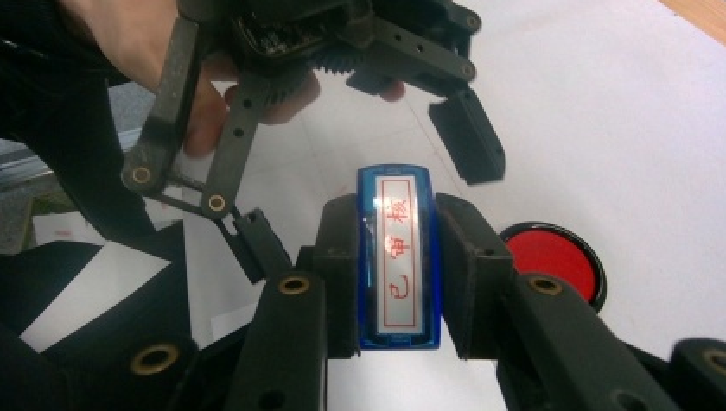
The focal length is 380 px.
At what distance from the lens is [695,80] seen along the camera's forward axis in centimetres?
32.4

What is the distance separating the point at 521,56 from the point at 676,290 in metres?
0.234

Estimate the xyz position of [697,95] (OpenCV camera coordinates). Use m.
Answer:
(0.282, -0.093, 0.315)

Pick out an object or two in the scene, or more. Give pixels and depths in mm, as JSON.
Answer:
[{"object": "blue stamp", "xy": [398, 258], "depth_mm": 88}]

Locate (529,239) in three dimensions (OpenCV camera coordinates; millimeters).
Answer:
(106, 21, 239)

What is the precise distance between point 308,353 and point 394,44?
0.385ft

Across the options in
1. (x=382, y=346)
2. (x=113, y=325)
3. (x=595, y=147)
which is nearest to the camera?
(x=382, y=346)

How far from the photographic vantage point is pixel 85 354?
0.234m

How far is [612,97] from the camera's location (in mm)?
319

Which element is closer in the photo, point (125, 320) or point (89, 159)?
point (125, 320)

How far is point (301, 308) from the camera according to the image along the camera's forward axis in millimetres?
65

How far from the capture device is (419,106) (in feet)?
1.071

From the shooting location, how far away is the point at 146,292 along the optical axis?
27.3 centimetres

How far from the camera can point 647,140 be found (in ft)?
0.960

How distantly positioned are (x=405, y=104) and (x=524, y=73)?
0.116 meters

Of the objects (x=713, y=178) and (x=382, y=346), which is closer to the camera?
(x=382, y=346)

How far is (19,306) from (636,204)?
1.418ft

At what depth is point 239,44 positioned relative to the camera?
0.399 ft
